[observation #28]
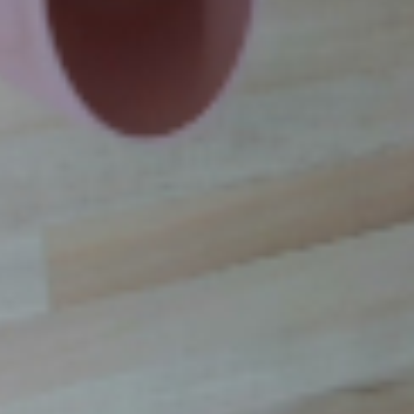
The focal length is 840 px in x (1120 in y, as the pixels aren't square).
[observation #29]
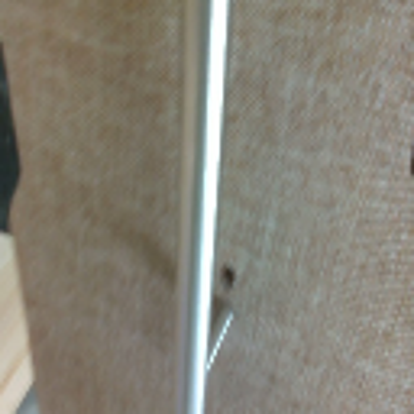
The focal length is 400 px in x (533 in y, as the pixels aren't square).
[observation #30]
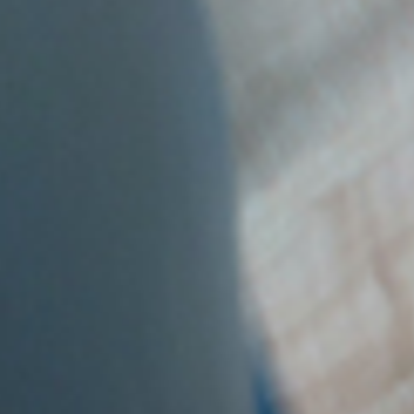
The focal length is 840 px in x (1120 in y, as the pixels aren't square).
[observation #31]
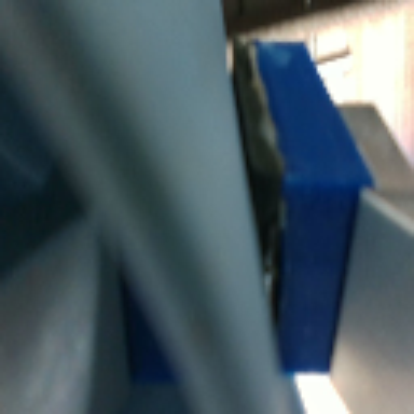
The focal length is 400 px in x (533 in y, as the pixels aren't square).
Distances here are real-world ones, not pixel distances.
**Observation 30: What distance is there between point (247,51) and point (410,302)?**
Around 4.5 cm

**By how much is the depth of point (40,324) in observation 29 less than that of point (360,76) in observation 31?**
42.3 cm

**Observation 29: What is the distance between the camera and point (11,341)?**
Around 60.0 cm

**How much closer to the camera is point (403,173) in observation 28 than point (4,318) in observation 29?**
12.3 cm

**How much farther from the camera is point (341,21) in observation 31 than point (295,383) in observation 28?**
12.6 cm

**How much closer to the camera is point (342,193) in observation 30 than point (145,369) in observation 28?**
31.4 cm

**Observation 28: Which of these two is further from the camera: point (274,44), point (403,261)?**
Point (403,261)

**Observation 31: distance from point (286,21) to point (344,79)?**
Around 11.4 cm

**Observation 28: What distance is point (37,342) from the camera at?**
Around 42.2 cm

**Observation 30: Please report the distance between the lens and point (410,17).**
Around 12.3 cm

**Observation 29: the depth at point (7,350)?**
Around 59.5 cm

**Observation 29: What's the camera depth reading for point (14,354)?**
Around 61.1 cm

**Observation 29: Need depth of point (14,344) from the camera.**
Around 60.8 cm

